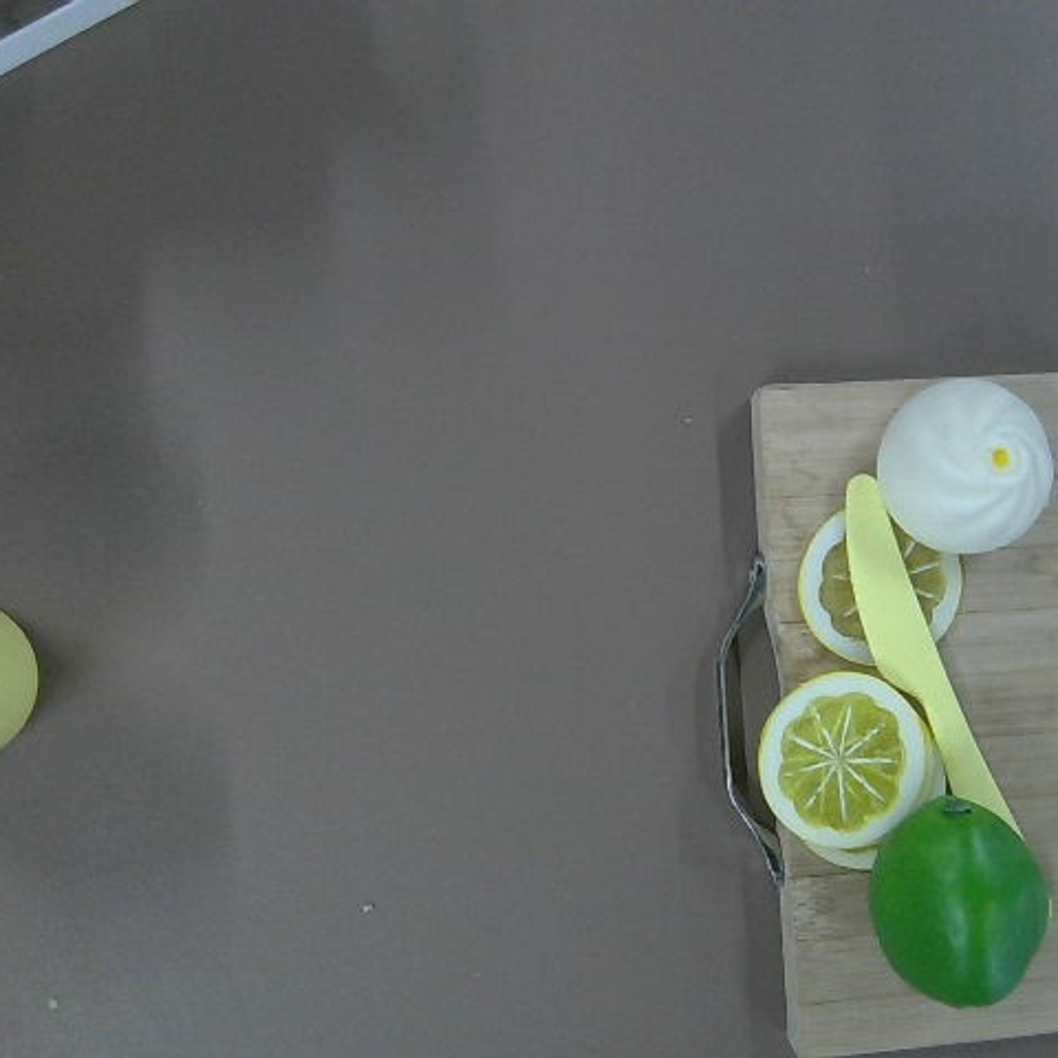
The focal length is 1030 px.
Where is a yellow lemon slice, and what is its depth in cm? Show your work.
Pixel: (849, 761)
Edge pixels: (779, 818), (905, 701)
Span in pixels = sqrt((905 - 779)**2 + (818 - 701)**2) = 172 px
Actual span ~ 5.7 cm
Depth = focal length * actual span / span in pixels = 1030 * 5.7 / 172 = 34.1 cm
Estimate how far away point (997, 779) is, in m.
0.364
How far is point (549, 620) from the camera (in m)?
0.364
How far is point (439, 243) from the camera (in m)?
0.365
